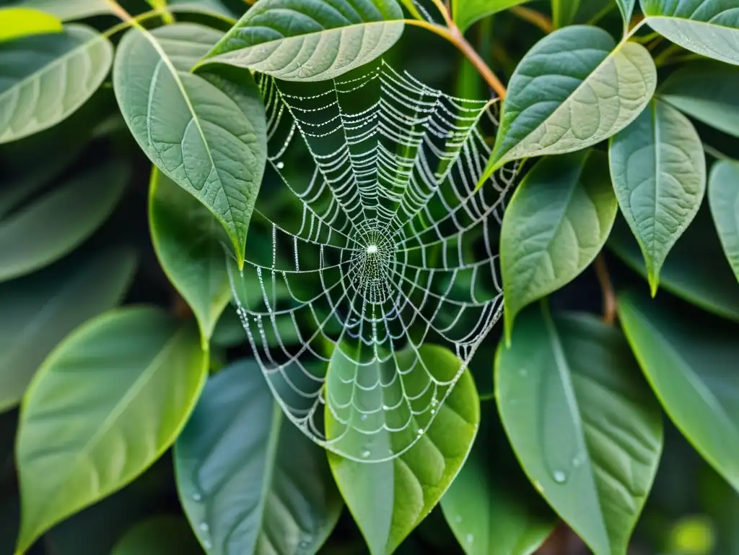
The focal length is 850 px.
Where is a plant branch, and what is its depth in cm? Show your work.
Position in the image: (465, 50)
Edge pixels: (403, 19), (505, 89)
Size in pixels = √((505 - 403)² + (89 - 19)²) = 124 px
Actual size ≈ 5.0 cm
Distance = focal length × actual size / size in pixels = 850 × 5.0 / 124 = 34.3 cm
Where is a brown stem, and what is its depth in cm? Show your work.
Position in the image: (606, 289)
Edge pixels: (599, 254), (612, 324)
Size in pixels = √((612 - 599)² + (324 - 254)²) = 71 px
Actual size ≈ 3.3 cm
Distance = focal length × actual size / size in pixels = 850 × 3.3 / 71 = 39.5 cm
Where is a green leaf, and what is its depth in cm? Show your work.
Position in the image: (195, 121)
Edge pixels: (137, 30), (242, 264)
Size in pixels = √((242 - 137)² + (264 - 30)²) = 256 px
Actual size ≈ 9.7 cm
Distance = focal length × actual size / size in pixels = 850 × 9.7 / 256 = 32.2 cm
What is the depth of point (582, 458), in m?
0.346
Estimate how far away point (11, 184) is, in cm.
41.3
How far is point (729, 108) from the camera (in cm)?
35.8
